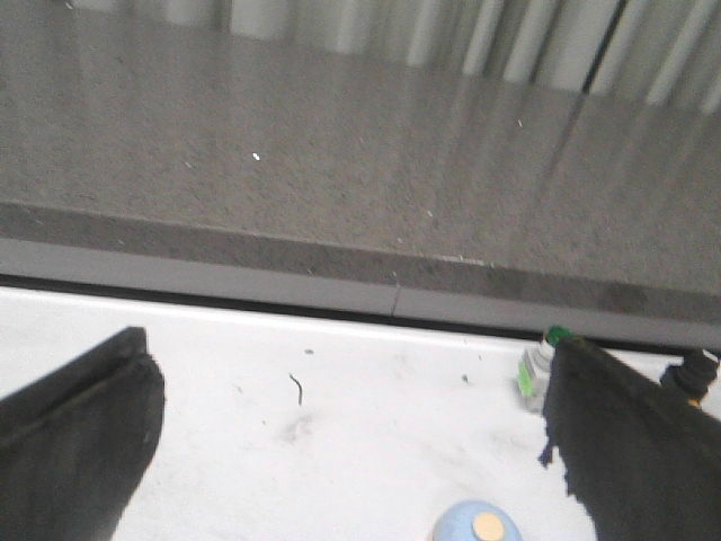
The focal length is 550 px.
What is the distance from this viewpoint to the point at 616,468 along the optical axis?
8.1cm

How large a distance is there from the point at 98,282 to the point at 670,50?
1.043m

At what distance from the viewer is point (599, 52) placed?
105.2 centimetres

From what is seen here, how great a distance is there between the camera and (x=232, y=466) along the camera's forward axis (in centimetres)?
40.5

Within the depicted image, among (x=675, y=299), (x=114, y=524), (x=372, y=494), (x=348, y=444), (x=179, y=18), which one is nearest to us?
(x=114, y=524)

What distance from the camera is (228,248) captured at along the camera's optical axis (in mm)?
493

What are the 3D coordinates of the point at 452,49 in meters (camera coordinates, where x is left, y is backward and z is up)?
(-0.173, -1.058, 0.374)

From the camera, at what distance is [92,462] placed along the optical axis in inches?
3.07

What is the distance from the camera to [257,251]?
0.496m

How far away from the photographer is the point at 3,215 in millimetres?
471

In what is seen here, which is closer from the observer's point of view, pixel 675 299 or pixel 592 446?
pixel 592 446

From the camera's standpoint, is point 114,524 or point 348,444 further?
point 348,444

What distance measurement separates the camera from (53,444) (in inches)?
2.75

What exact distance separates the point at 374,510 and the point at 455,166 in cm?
40.9

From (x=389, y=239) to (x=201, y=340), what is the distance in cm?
19.4

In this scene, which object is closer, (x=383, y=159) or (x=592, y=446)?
(x=592, y=446)

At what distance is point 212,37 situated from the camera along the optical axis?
0.967m

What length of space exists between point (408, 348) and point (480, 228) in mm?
141

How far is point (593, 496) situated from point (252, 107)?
0.694 meters

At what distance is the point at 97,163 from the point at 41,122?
0.359ft

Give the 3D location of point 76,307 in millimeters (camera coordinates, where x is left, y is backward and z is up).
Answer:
(260, -507, -56)

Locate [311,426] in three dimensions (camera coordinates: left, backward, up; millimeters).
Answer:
(40, -445, -145)

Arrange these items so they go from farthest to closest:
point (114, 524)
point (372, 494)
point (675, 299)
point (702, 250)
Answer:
point (702, 250) > point (675, 299) > point (372, 494) > point (114, 524)
